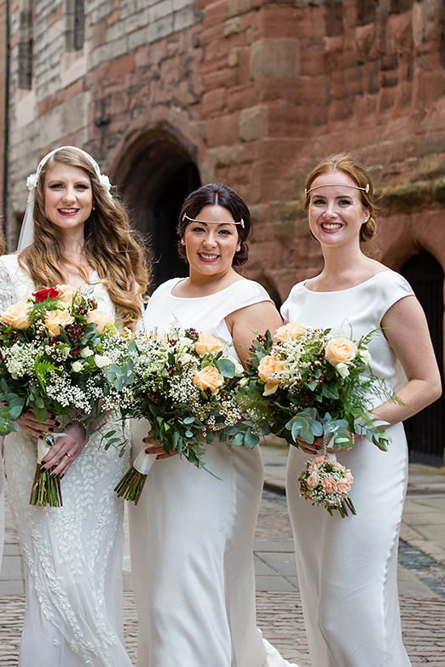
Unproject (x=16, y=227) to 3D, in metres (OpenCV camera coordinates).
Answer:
(-4.30, -2.21, 26.22)

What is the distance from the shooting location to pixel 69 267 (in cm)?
435

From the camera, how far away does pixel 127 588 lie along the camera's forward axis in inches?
284

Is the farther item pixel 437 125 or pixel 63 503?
pixel 437 125

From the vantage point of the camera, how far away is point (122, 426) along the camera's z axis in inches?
164

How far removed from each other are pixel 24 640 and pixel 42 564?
249 mm

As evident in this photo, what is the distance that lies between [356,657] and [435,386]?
2.80 ft

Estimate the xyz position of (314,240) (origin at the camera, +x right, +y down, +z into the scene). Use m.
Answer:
(1.01, -1.03, 14.06)

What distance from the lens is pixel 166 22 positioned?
1763cm

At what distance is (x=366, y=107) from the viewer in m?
14.1

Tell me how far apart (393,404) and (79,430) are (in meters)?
0.99

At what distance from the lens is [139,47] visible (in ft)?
60.8

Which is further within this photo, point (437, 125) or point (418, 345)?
point (437, 125)

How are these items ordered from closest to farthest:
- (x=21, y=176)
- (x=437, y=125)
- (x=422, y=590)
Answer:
(x=422, y=590) < (x=437, y=125) < (x=21, y=176)

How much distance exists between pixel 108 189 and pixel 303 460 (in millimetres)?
1204

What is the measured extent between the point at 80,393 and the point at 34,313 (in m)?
0.28

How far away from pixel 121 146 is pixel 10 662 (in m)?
14.0

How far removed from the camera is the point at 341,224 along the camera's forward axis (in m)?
4.14

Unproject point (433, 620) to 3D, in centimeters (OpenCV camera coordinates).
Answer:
(107, 145, 657)

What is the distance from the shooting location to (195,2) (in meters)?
16.6

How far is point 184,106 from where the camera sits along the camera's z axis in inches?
671

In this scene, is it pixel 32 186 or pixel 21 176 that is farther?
pixel 21 176

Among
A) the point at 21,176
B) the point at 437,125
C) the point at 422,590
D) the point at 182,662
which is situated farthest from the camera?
the point at 21,176
